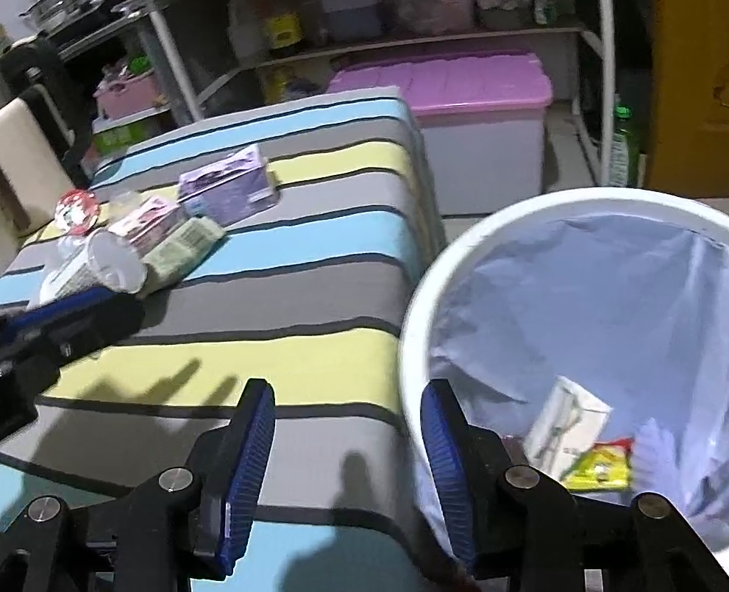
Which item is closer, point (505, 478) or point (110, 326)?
point (505, 478)

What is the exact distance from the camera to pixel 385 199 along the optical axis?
12.37 inches

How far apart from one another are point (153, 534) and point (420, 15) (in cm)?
123.0

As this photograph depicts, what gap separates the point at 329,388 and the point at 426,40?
1080 mm

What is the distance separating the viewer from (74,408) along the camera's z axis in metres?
0.24

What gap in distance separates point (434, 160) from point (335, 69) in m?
0.52

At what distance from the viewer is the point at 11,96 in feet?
1.25

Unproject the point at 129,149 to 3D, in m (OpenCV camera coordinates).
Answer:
(-0.314, -0.196, 0.527)

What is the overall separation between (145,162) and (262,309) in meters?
0.34

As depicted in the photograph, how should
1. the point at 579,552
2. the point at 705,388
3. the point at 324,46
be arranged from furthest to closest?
the point at 324,46 > the point at 705,388 > the point at 579,552

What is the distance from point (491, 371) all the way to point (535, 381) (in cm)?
5.6

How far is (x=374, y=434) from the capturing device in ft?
0.64

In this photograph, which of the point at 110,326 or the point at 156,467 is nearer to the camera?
the point at 110,326

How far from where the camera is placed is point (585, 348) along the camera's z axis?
302mm

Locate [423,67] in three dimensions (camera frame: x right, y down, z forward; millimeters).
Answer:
(153, -573, 1029)

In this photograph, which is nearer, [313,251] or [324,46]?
[313,251]

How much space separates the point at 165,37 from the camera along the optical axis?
89.0cm

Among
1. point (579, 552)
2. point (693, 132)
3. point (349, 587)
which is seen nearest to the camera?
point (579, 552)

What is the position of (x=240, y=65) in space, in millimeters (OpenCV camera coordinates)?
(-362, -682, 1182)

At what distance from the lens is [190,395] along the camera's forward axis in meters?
0.23

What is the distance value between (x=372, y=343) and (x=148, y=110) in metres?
1.10

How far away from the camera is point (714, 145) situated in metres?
0.82

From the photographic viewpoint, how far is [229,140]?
0.46 meters
